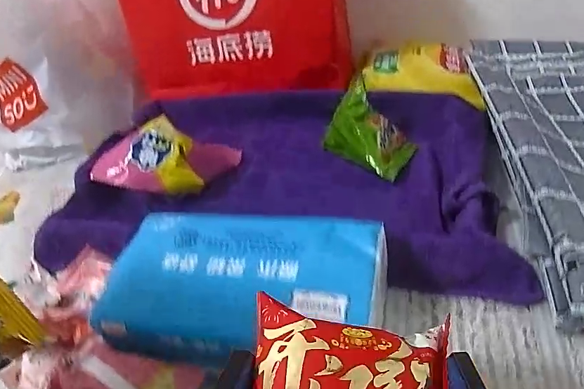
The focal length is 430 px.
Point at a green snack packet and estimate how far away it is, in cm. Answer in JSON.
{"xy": [359, 133], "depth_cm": 34.2}
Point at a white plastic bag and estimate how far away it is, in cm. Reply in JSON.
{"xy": [34, 72], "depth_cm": 35.0}
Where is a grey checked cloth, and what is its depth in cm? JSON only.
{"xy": [570, 107], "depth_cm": 36.4}
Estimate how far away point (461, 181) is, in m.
0.288
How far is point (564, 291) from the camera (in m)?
0.220
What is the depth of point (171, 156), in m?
0.319
